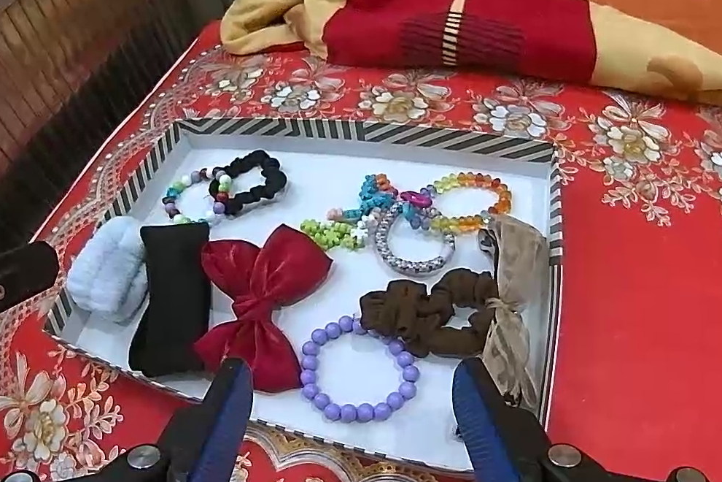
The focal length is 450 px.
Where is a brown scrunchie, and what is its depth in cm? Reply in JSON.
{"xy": [400, 310], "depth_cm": 25.4}
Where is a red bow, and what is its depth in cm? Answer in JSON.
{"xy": [270, 277], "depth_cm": 28.6}
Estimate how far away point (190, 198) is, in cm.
37.2
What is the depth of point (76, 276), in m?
0.281
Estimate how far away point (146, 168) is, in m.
0.364
